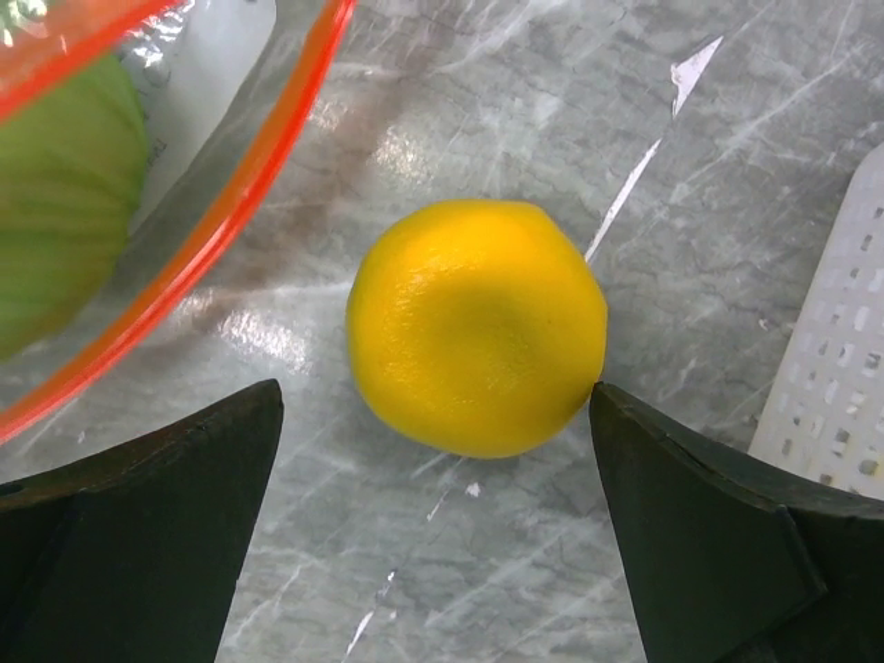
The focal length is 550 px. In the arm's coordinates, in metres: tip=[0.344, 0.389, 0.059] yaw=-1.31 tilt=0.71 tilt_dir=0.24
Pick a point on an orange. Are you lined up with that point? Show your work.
Orange: at (477, 325)
Spot straight below the gripper: (433, 395)
Gap right in the picture ≈ 0.012 m
Gap up in the picture ≈ 0.019 m
Picture right, in the arm's axes = (cos(yaw), sin(yaw)) = (cos(-1.31), sin(-1.31)) = (0.258, -0.966)
Picture up, in the arm's axes = (-sin(yaw), cos(yaw)) = (0.966, 0.258)
Move = gap right × picture right + gap up × picture up = 0.012 × (0.258, -0.966) + 0.019 × (0.966, 0.258) = (0.021, -0.007) m
Target = tip + move = (0.344, 0.389) + (0.021, -0.007) = (0.365, 0.382) m
Distance to move = √(0.021² + (-0.007)²) = 0.022 m
Lined up (within 0.02 m)? 0.022 ≥ 0.02, so no
